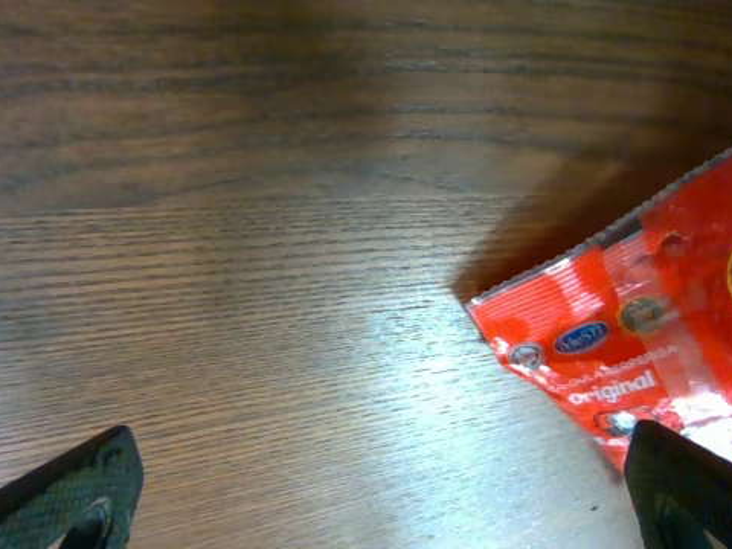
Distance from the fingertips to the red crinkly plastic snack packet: 9.0 cm.
